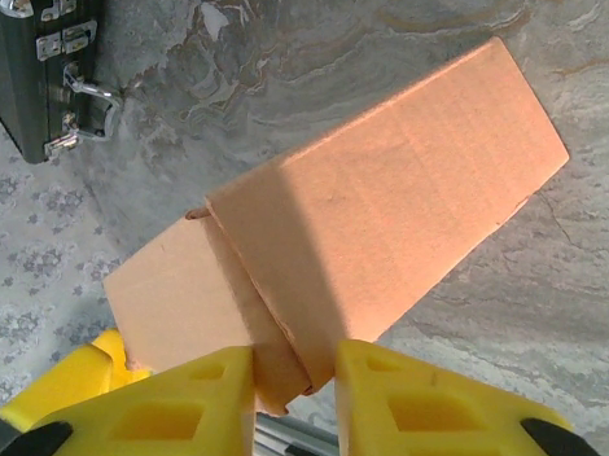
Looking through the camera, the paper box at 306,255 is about 10 cm away.
